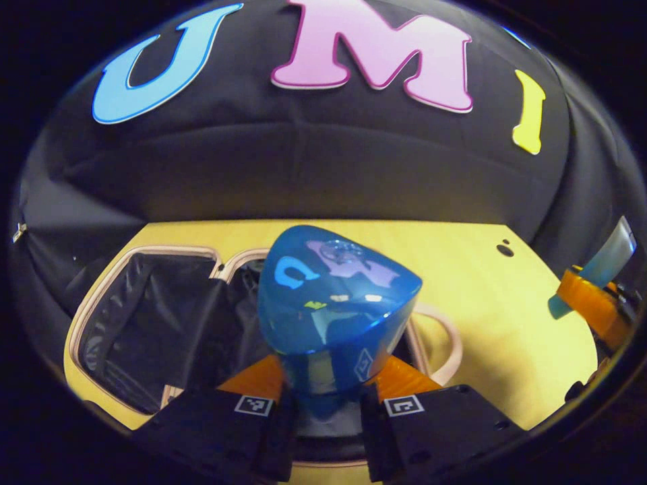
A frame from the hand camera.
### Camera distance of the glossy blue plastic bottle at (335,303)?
about 2.4 inches

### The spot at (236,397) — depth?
about 2.4 inches

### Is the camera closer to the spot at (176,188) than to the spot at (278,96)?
no

